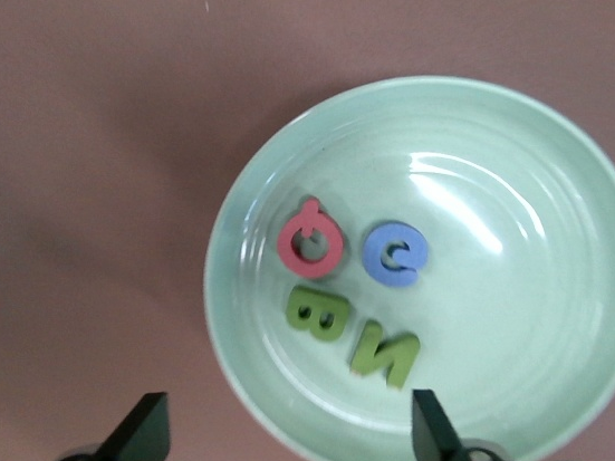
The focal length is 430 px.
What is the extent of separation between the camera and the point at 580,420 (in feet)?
0.625

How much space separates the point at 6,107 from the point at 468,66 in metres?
0.221

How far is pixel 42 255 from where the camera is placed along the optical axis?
23.1cm

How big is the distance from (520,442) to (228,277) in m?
0.162

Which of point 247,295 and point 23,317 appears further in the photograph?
point 23,317

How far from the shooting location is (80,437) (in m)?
0.251

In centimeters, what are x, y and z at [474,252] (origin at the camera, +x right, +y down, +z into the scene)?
(7.9, 1.1, 20.1)

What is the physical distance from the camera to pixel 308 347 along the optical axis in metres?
0.218

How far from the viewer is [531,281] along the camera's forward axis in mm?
200

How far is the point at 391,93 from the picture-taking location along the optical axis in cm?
17.8

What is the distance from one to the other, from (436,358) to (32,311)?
21.8 centimetres

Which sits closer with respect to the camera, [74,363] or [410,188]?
[410,188]

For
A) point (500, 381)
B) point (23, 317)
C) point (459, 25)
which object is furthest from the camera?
point (23, 317)

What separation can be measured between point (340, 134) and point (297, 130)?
2.1 cm

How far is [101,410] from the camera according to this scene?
246 millimetres

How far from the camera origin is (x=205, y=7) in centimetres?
19.7

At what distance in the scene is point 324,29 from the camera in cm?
19.3

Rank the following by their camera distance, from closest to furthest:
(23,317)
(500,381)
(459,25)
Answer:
(459,25) → (500,381) → (23,317)

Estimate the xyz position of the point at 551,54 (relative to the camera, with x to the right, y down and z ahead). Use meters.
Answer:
(0.106, -0.076, 0.185)

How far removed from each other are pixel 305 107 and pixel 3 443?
0.870 ft

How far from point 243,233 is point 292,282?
34 millimetres

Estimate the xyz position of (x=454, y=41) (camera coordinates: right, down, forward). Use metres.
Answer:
(0.064, -0.082, 0.188)

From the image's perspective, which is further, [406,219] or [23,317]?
[23,317]
